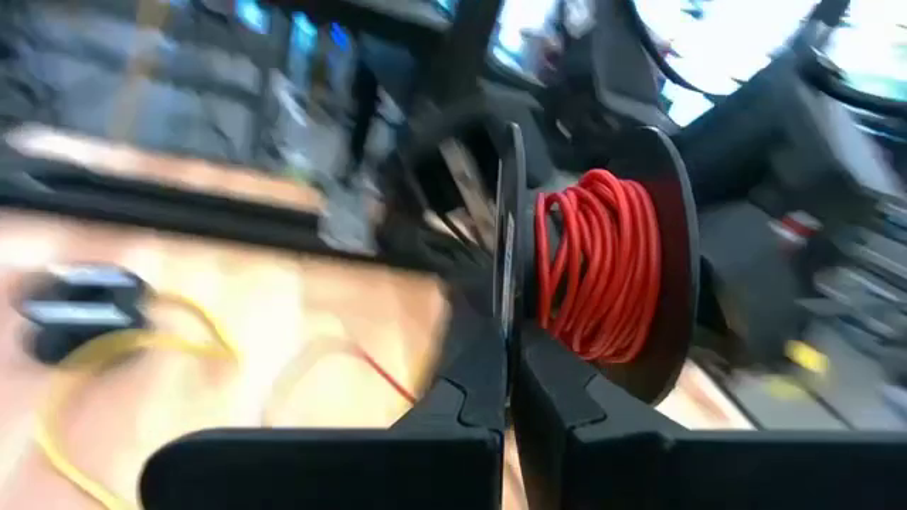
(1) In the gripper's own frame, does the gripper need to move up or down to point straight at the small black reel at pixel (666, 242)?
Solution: It's up in the gripper's frame.
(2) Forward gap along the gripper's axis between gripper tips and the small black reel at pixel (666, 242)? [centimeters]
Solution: About 0.8cm, forward only.
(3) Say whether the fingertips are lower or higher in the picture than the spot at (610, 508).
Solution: In the picture, the fingertips appear higher than the spot at (610, 508).
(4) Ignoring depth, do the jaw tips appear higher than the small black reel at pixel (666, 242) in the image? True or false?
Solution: False.
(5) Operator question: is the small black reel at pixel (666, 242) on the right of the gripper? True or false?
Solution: True
